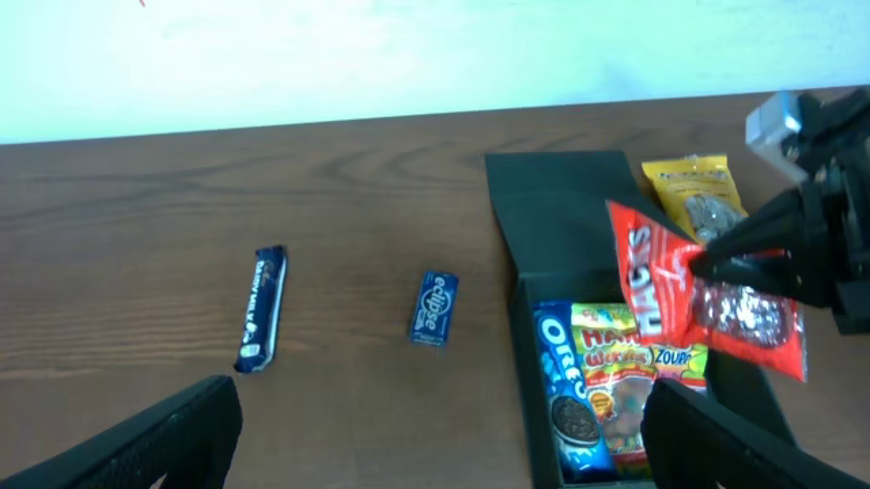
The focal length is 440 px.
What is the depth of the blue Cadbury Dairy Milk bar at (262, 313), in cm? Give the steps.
Real size: about 14.3 cm
Opposite edges: (251, 372), (276, 246)
Apparent size = sqrt((276 - 251)^2 + (372 - 246)^2) = 128 px
Distance from the camera = focal length * real size / apparent size = 440 * 14.3 / 128 = 49.2 cm
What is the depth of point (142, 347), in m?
0.462
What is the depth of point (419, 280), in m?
0.510
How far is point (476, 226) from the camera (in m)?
0.553
